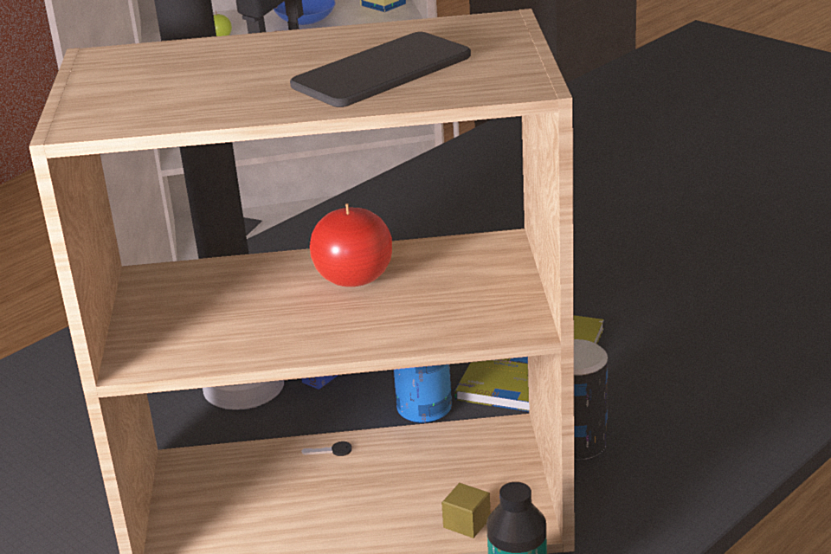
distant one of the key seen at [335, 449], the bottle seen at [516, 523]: key
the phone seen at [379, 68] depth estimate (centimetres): 121
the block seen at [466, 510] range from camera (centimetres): 139
